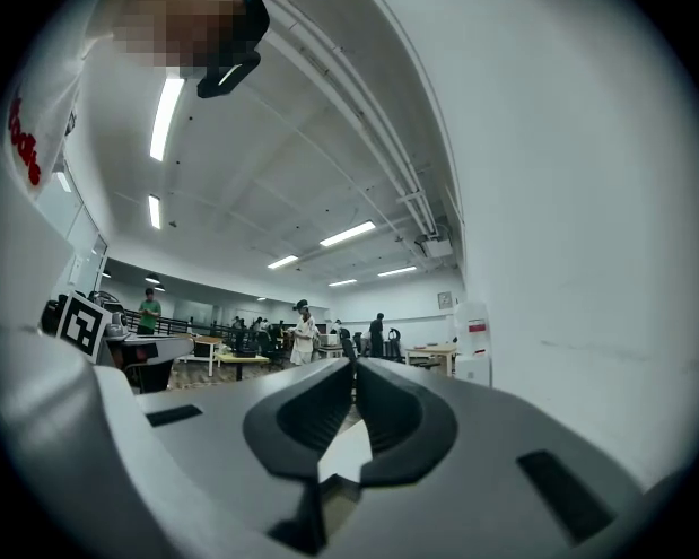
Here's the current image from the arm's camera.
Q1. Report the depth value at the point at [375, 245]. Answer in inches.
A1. 171.8 in

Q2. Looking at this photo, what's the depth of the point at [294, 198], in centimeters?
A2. 300.3 cm

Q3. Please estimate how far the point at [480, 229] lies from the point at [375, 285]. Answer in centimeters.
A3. 450.5 cm

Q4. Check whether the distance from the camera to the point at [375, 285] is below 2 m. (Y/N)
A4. N

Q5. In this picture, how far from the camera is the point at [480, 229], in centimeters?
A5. 83.7 cm

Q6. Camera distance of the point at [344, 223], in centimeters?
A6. 369.5 cm

